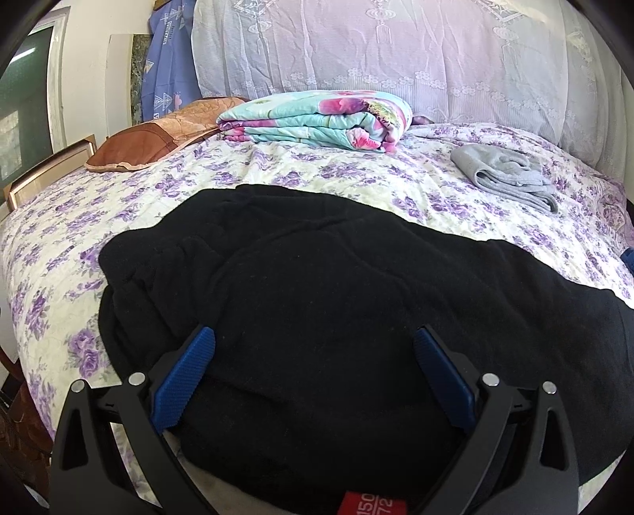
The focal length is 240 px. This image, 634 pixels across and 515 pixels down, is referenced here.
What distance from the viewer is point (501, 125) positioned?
51.5cm

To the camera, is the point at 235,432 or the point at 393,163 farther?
the point at 393,163

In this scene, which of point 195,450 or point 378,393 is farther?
point 378,393

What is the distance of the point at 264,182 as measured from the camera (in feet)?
0.93

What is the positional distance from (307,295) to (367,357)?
0.132ft

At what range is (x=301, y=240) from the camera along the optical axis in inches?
5.38

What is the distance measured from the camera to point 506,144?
0.49 meters

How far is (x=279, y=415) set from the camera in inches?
3.26

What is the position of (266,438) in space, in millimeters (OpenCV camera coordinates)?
(-18, 69, 75)

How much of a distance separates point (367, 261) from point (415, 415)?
85 mm

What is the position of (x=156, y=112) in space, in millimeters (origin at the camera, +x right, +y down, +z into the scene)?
(-852, -806, 932)

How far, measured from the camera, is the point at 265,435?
0.08 metres

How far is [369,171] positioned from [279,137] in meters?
0.27

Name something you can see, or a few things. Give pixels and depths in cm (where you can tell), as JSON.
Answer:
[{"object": "bed", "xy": [60, 246]}, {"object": "black pants", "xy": [317, 301], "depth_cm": 11.4}, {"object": "folded floral quilt", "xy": [317, 119], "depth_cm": 43.5}]

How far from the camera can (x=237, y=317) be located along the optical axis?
108mm

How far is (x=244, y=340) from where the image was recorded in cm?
10.2

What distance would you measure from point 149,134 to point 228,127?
0.673 feet

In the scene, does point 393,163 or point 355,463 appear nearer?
point 355,463
